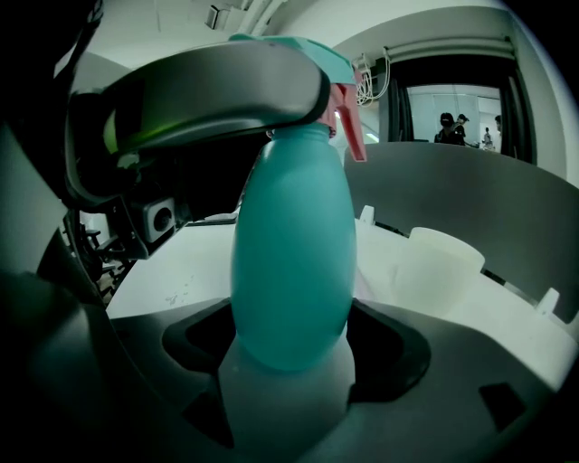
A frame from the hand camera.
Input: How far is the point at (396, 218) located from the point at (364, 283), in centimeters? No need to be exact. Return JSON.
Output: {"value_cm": 27}
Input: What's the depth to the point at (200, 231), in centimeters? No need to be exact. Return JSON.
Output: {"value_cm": 29}
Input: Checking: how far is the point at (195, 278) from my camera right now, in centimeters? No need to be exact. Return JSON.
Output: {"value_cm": 15}
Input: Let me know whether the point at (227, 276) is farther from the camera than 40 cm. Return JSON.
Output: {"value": false}
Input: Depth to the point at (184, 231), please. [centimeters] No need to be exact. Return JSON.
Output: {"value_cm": 29}
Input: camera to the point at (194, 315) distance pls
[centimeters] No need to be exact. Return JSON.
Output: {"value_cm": 5}
